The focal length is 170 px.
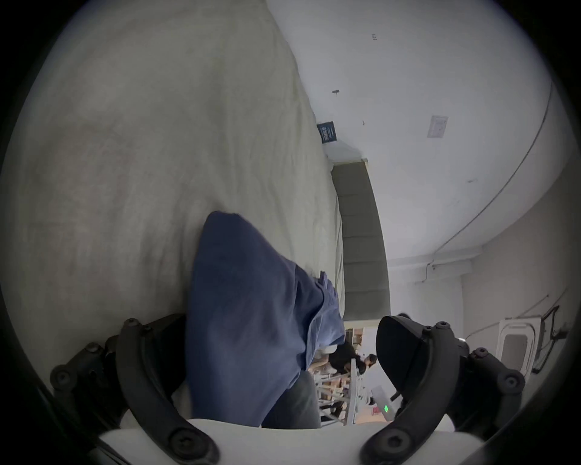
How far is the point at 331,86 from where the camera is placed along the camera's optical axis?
2.501ft

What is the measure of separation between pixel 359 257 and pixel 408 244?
118.90 inches

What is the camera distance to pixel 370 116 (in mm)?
920

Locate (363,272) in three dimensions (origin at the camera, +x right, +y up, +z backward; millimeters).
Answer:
(410, -217, -897)

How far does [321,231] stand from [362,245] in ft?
1.743

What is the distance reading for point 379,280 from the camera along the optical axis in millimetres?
854

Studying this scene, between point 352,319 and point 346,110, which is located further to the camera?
point 346,110

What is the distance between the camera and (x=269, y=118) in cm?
20.9

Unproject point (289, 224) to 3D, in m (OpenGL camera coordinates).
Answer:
(-0.002, 0.014, -0.267)

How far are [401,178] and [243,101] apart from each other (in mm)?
1793

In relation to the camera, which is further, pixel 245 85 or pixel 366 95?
pixel 366 95

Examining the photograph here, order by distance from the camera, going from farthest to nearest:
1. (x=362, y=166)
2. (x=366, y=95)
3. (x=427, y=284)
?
(x=427, y=284), (x=362, y=166), (x=366, y=95)

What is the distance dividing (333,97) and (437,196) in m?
1.774

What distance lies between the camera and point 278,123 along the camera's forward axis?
0.241 m

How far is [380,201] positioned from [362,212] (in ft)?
3.372

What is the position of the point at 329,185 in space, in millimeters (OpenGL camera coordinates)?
(219, 267, -926)

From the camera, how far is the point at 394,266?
14.984 feet

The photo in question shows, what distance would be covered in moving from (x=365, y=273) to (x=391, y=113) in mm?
1083

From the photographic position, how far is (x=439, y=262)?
3902 millimetres

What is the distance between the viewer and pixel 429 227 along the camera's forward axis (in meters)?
2.352

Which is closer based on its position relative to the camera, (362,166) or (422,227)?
(362,166)

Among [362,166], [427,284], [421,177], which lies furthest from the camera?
[427,284]

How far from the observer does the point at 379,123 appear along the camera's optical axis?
3.136ft
